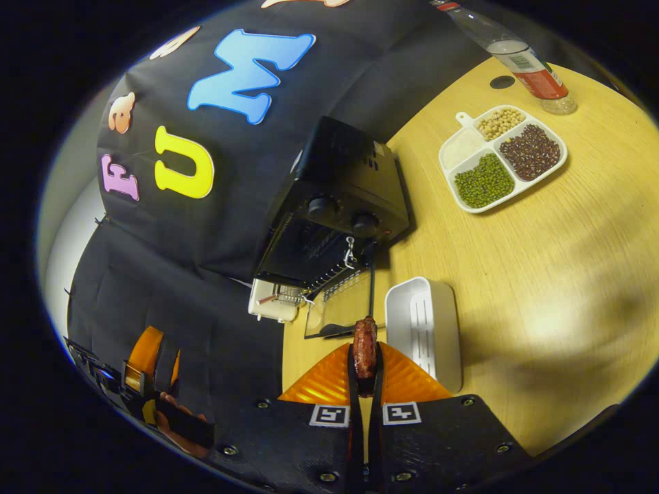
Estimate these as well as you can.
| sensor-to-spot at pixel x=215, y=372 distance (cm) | 99.8 |
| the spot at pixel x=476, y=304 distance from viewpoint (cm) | 17.1 |
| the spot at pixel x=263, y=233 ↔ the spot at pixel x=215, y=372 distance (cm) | 124.0 |
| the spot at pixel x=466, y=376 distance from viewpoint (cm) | 14.5 |
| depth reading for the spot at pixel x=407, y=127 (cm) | 41.3 |
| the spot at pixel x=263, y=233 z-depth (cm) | 36.0 |
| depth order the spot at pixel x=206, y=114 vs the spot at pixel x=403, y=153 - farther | spot at pixel x=206, y=114 |
